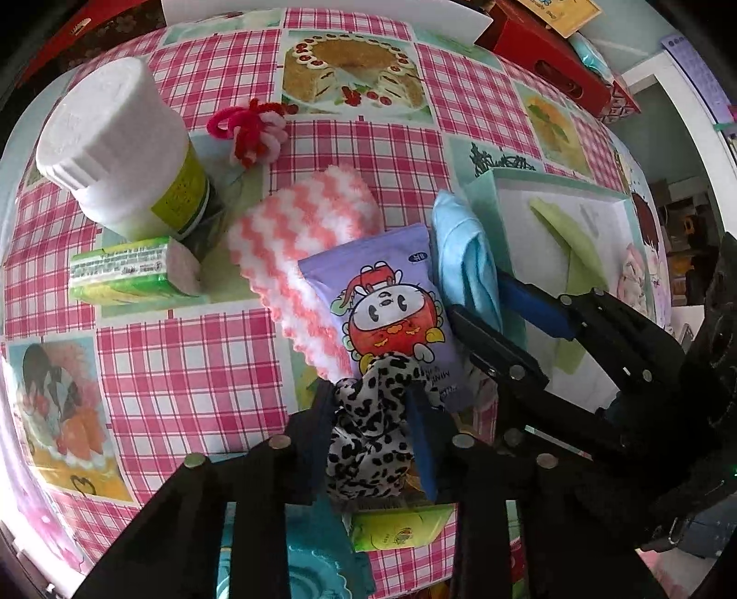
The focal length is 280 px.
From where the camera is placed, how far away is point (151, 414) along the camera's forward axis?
0.402ft

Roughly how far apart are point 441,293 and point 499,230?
0.061 m

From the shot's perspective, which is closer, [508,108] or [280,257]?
[280,257]

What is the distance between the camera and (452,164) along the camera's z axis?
17.7 cm

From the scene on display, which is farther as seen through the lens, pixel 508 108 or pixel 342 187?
pixel 508 108

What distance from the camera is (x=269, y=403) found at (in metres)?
0.143

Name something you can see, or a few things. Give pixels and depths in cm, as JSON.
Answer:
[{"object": "tablecloth", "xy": [184, 369], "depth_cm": 13.0}, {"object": "leopard-print scrunchie", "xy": [369, 433], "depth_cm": 10.5}]

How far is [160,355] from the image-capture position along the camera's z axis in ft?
0.412

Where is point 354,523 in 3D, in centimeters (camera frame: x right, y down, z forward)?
(-0.7, 11.2, 12.3)

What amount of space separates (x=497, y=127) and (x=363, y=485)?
0.282 meters

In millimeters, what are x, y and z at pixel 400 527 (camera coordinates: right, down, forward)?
(19, 121, 129)

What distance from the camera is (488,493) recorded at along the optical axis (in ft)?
0.180

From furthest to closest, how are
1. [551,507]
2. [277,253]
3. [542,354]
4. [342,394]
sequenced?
[542,354] > [277,253] > [342,394] > [551,507]

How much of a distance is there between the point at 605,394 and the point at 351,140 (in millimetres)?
348

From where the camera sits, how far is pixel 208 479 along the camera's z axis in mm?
62

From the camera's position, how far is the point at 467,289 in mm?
127

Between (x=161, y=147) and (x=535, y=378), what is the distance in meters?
0.172

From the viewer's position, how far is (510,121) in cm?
19.7
